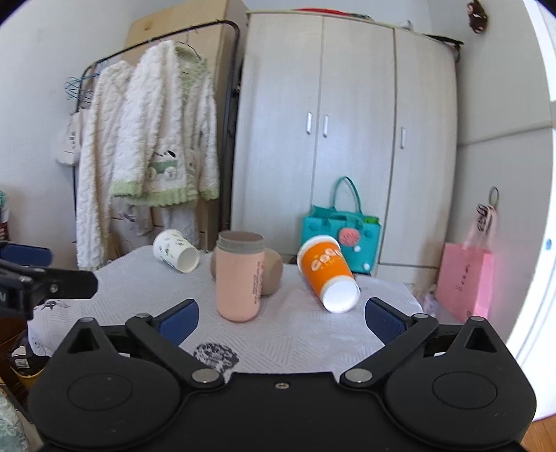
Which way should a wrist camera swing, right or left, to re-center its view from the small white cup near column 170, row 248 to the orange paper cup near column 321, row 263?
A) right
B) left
A
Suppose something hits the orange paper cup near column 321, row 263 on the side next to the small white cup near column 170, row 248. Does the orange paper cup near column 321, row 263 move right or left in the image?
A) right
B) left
A
